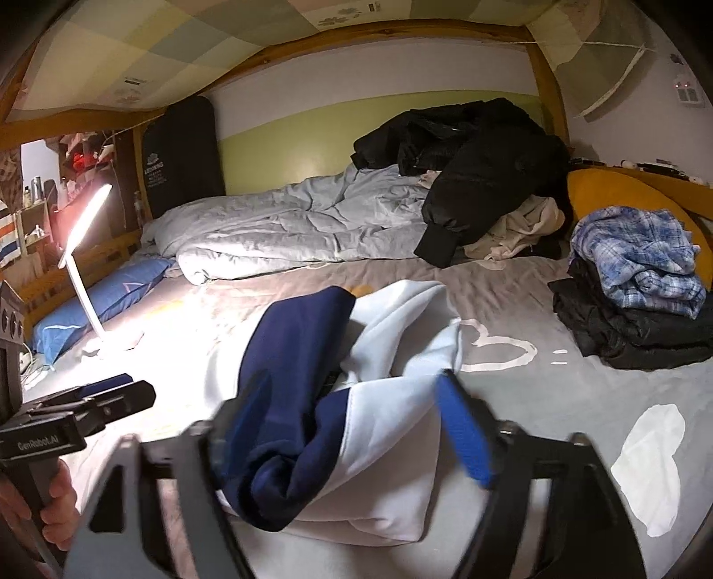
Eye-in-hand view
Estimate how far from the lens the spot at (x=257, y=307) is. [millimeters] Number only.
575
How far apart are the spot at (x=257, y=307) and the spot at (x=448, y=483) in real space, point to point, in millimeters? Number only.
511
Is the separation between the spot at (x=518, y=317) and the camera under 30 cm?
nope
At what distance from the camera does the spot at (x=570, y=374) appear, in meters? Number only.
0.221
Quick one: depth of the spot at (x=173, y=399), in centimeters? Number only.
30.9
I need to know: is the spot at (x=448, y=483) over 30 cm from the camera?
nope
